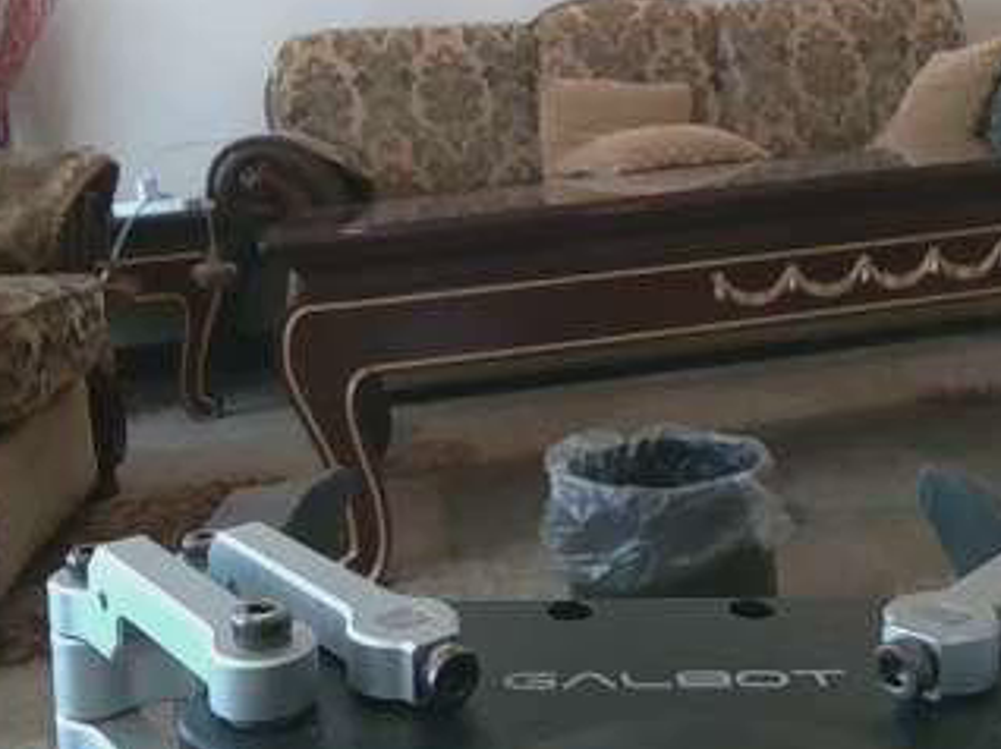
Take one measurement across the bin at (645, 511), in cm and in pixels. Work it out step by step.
Real size ≈ 23.4 cm
Edges: (546, 511), (785, 511)
Apparent size = 785 - 546 = 239 px
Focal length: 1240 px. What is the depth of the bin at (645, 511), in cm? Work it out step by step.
Depth = focal length * real size / apparent size = 1240 * 23.4 / 239 = 121.4 cm
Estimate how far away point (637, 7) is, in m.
3.682
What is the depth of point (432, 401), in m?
2.872
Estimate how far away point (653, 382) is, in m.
2.938
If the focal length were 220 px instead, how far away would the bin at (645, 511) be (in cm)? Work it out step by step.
Depth = focal length * real size / apparent size = 220 * 23.4 / 239 = 21.5 cm
